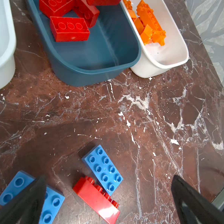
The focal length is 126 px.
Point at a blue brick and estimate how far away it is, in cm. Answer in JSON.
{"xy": [103, 169], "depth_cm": 18.8}
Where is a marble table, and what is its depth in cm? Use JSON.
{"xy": [104, 116], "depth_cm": 23.6}
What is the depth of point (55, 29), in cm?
21.2
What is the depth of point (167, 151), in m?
0.281
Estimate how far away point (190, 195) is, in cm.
7.2
